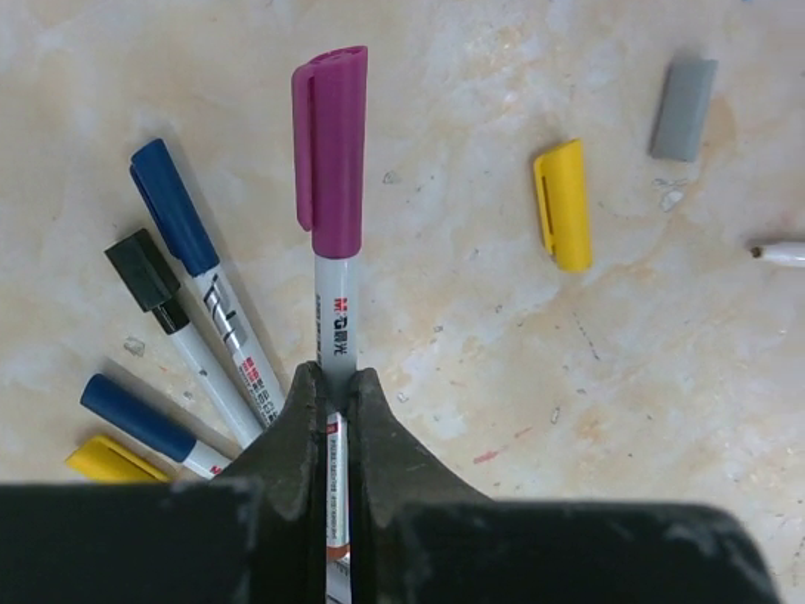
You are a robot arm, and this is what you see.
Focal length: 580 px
Prompt: Length of the purple cap? Roughly is fine.
Response: The object referred to as the purple cap is roughly 4 cm long.

Prompt: How far does the white pen near (783, 253) lie from the point of view of this shot? Roughly is fine.
Response: The depth at the white pen near (783, 253) is 19 cm.

